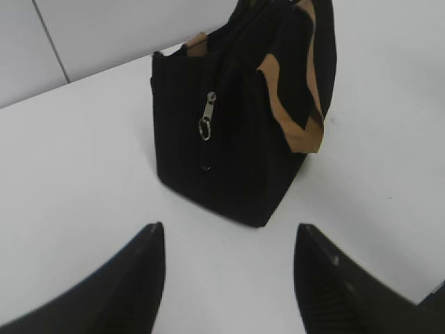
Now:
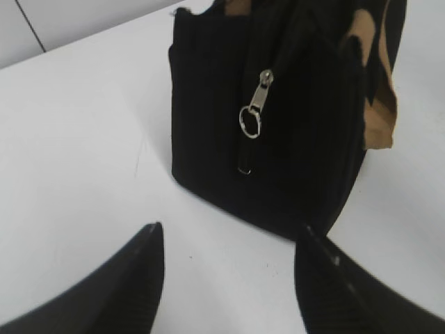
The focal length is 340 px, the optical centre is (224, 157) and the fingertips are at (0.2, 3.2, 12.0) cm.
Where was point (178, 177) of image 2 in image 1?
[161, 176]
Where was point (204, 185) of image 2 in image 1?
[179, 181]
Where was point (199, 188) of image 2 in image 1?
[176, 184]
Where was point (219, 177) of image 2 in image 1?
[188, 173]
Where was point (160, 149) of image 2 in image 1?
[150, 157]
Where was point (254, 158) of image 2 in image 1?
[211, 157]
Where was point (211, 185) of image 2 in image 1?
[184, 181]
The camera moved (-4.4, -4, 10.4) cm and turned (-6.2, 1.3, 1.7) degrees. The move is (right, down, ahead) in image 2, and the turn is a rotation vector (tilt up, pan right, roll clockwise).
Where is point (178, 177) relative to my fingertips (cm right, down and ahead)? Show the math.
Match in image 1: (161, 176)
Lens distortion: small
Corrected for the turn = (161, 176) rotated by (6.2, -1.3, -1.7) degrees = (153, 141)
Shift in y = 141 - 177 = -36 px
Pixels from centre = 141 - 157 = -16 px
Depth = (focal length × move down - pixels from centre × move ahead) / shift = (340 × (-4) - (-16) × 10.4) / (-36) = (-1360 - (-166.4)) / (-36) = -1193.6 / (-36) = 33.2 cm
Right of the camera = (x - centre x) × depth / focal length = (178 - 224) × 33.2 / 340 = -4.5 cm
Down from the camera = (y - centre y) × depth / focal length = (177 - 157) × 33.2 / 340 = 2.0 cm
Offset = (right, down, depth) - fingertips = (-4.5, 2.0, 33.2) - (0.2, 3.2, 12.0) = (-4.7, -1.2, 21.2) cm
Between the fingers? no
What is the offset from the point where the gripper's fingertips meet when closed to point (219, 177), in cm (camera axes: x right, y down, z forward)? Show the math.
Match in image 1: (188, 173)
Lens distortion: small
Corrected for the turn = (188, 173) rotated by (6.2, -1.3, -1.7) degrees = (180, 137)
Shift in y = 137 - 177 = -40 px
Pixels from centre = 137 - 157 = -20 px
Depth = (focal length × move down - pixels from centre × move ahead) / shift = (340 × (-4) - (-20) × 10.4) / (-40) = (-1360 - (-208)) / (-40) = -1152 / (-40) = 28.8 cm
Right of the camera = (x - centre x) × depth / focal length = (219 - 224) × 28.8 / 340 = -0.4 cm
Down from the camera = (y - centre y) × depth / focal length = (177 - 157) × 28.8 / 340 = 1.7 cm
Offset = (right, down, depth) - fingertips = (-0.4, 1.7, 28.8) - (0.2, 3.2, 12.0) = (-0.6, -1.5, 16.8) cm
Between the fingers? no
